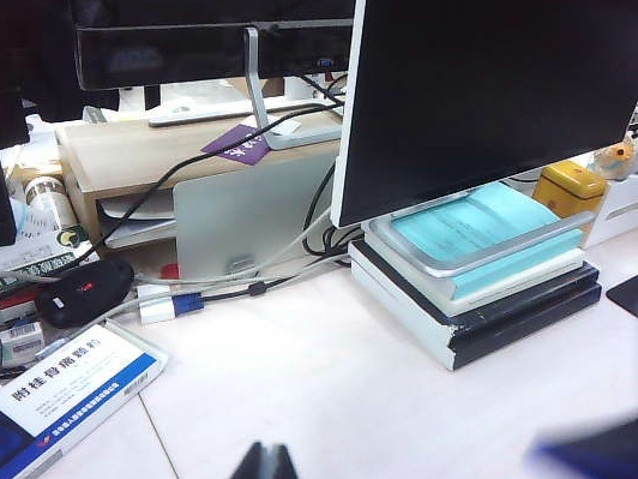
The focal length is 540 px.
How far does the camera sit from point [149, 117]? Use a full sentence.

From where the picture was taken, point [149, 117] is about 33.7 inches away.

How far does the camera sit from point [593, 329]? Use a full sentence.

From where the picture was taken, point [593, 329] is about 29.1 inches away.

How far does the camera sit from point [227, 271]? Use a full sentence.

From where the picture was taken, point [227, 271] is about 29.6 inches away.

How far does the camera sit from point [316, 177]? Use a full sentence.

From where the picture was taken, point [316, 177] is about 29.4 inches away.

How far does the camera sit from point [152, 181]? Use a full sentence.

From where the picture was taken, point [152, 181] is about 27.2 inches away.

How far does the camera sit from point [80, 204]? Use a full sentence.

From where the picture was taken, point [80, 204] is about 27.2 inches away.

